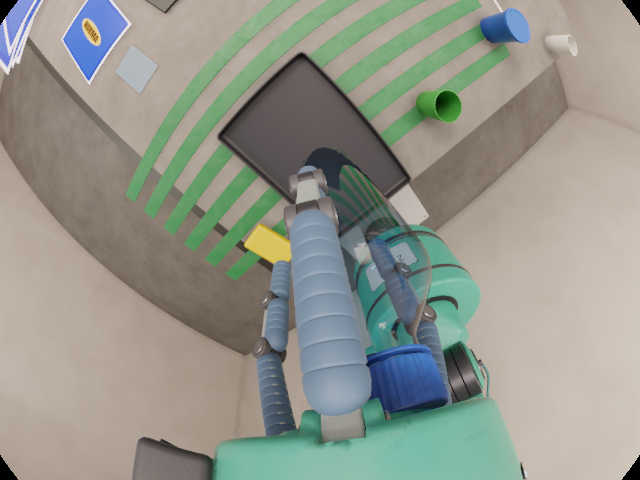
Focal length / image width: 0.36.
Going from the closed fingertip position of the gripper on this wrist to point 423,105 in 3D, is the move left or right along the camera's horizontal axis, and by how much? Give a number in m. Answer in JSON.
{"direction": "right", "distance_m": 0.236}

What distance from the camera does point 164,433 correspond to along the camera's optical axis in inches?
44.13

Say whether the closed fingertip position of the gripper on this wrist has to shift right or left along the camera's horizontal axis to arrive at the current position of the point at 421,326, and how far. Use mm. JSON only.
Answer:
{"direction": "right", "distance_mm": 55}

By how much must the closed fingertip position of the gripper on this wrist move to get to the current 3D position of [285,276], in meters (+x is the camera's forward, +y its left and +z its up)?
(0.004, 0.031, -0.029)

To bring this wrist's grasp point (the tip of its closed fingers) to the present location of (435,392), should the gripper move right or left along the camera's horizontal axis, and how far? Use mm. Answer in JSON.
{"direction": "right", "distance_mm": 31}

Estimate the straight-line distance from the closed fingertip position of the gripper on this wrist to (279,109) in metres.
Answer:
0.429

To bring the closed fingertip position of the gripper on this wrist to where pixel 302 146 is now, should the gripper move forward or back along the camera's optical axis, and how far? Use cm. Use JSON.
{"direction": "forward", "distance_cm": 34.6}

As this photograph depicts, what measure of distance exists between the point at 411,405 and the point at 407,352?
20mm

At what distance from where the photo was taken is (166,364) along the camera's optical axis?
1.605 meters

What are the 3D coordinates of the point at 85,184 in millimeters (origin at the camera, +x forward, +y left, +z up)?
(1151, 1895, 449)

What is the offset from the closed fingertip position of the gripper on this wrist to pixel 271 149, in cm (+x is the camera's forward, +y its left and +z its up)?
(34.3, 12.0, 21.7)

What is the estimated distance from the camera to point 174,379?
61.70 inches

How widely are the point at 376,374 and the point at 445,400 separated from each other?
0.083 ft

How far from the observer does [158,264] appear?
1.623 m

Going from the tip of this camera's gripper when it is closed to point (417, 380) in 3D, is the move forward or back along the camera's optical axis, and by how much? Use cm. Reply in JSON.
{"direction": "back", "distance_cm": 11.9}

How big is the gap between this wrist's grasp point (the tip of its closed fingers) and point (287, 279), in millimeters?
42

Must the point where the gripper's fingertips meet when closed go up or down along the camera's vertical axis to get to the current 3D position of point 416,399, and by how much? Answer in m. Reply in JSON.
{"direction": "down", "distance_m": 0.045}

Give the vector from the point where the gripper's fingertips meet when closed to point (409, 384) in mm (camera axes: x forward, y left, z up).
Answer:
(-120, -23, -42)

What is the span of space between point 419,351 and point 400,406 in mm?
23

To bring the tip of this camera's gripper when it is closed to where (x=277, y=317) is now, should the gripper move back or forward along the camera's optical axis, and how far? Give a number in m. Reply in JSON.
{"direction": "back", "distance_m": 0.031}
